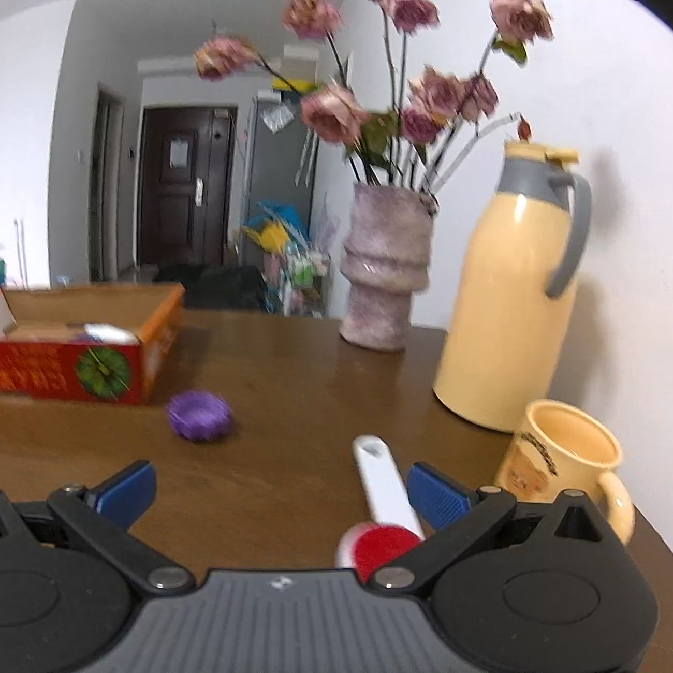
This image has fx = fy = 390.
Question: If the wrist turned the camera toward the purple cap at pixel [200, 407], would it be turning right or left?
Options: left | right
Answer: left

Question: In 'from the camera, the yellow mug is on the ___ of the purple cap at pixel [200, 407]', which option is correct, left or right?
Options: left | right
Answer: right

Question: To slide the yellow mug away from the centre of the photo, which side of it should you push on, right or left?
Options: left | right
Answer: left

